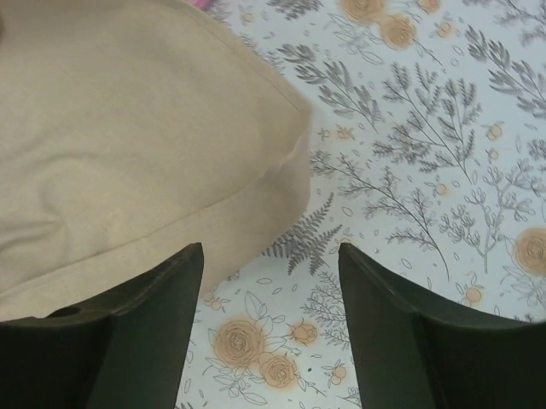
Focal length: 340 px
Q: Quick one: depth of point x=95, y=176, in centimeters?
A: 28.9 cm.
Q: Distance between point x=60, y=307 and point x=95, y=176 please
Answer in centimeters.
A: 11.7 cm.
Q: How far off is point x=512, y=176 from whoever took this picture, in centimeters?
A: 28.3 cm.
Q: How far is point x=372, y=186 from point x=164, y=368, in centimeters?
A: 22.9 cm.
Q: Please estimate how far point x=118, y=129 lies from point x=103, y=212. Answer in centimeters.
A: 7.3 cm.
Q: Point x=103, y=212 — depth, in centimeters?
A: 28.8 cm.
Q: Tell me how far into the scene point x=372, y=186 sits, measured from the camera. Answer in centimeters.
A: 28.5 cm.
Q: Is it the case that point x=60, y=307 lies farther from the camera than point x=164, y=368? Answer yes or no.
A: Yes.
